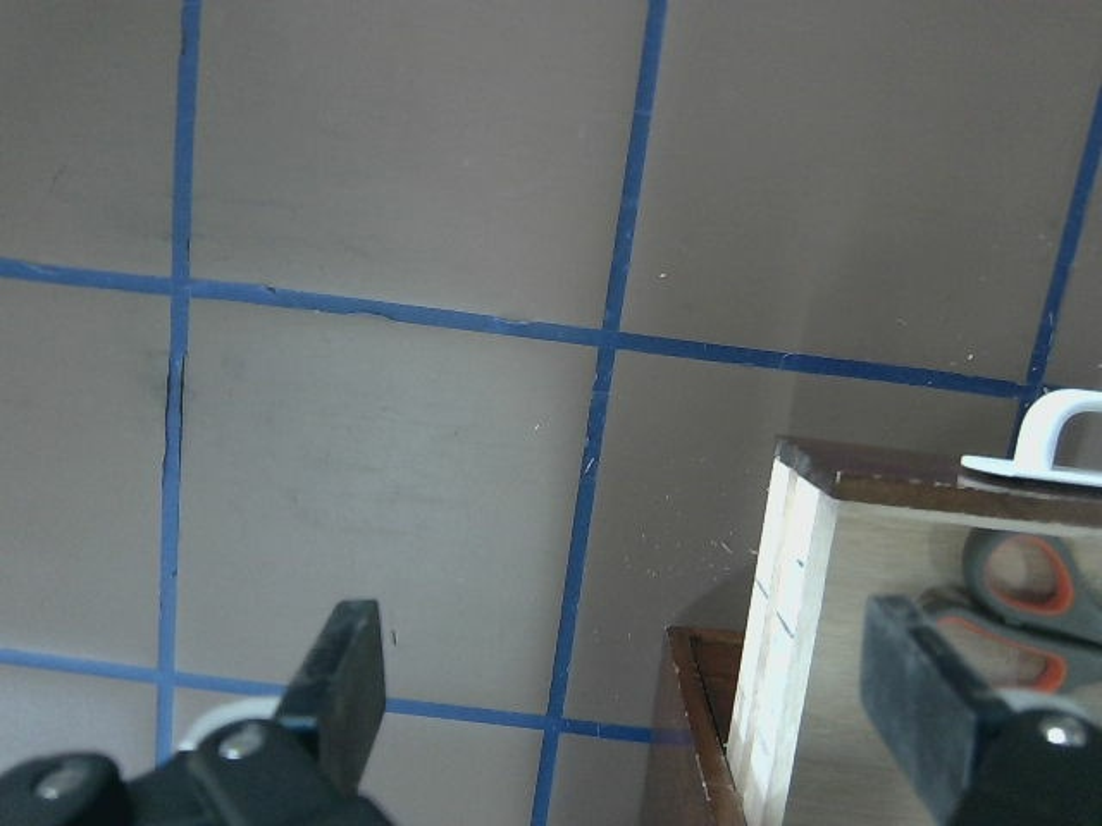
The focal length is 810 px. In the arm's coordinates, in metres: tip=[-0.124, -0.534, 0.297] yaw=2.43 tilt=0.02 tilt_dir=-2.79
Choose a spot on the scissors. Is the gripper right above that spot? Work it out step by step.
Scissors: pixel (1046, 628)
Where the gripper would land: (592, 381)
Gap right in the image ~ 0.186 m
Gap up in the image ~ -0.088 m
Image right, in the arm's axes = (cos(yaw), sin(yaw)) = (cos(2.43), sin(2.43)) = (-0.757, 0.653)
Image up, in the arm's axes = (-sin(yaw), cos(yaw)) = (-0.653, -0.757)
Move = gap right * image right + gap up * image up = 0.186 * (-0.757, 0.653) + (-0.088) * (-0.653, -0.757) = (-0.083, 0.188) m
New position = tip + move = (-0.124, -0.534) + (-0.083, 0.188) = (-0.207, -0.346) m
Length of the move = sqrt((-0.083)**2 + 0.188**2) = 0.206 m
Lined up (within 0.02 m)? 0.206 >= 0.02, so no
